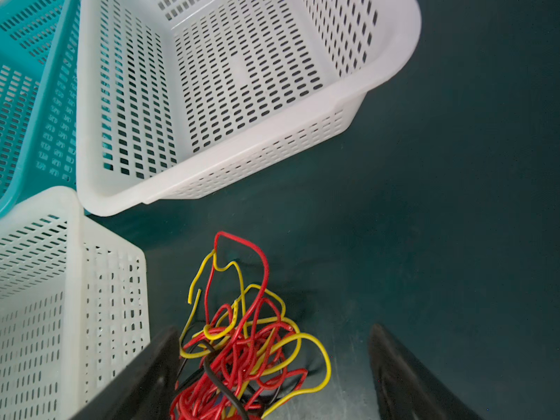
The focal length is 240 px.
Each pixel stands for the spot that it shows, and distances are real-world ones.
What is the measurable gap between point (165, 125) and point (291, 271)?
222 mm

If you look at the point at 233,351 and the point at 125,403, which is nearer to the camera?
the point at 125,403

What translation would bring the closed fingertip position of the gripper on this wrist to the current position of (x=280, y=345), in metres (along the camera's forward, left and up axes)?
(0.087, -0.004, -0.049)

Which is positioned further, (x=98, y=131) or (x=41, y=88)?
(x=41, y=88)

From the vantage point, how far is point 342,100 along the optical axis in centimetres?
13.5

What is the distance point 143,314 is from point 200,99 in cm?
24.9

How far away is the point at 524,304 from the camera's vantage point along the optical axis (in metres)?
0.17

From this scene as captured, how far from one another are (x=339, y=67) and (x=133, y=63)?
244 mm

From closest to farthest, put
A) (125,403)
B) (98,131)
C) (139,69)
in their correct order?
(125,403) < (98,131) < (139,69)

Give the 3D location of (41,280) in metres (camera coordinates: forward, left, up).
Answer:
(0.291, 0.301, -0.083)

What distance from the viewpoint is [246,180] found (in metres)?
0.26

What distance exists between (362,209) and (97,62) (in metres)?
0.30

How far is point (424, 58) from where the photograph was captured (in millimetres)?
230

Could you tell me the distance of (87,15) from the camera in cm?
24.8

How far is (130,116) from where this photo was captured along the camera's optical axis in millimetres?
243

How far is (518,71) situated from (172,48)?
0.41 meters

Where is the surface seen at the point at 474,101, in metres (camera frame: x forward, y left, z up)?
(0.207, -0.170, 0.089)

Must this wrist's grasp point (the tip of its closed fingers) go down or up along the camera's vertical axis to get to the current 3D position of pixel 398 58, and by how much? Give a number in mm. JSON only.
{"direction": "up", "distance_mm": 125}

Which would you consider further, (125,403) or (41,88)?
(41,88)

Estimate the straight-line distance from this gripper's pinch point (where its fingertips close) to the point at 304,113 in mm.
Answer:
111

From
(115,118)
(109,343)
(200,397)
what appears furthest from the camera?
(115,118)

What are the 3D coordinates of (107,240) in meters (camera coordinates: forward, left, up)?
(0.214, 0.160, -0.027)

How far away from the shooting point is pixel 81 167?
0.19m

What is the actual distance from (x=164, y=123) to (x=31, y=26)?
0.33 metres

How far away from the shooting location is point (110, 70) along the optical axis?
24.4 centimetres

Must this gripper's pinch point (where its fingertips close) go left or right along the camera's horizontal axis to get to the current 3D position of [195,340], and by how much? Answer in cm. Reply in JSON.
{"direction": "left", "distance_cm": 6.8}

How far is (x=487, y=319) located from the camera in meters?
0.17
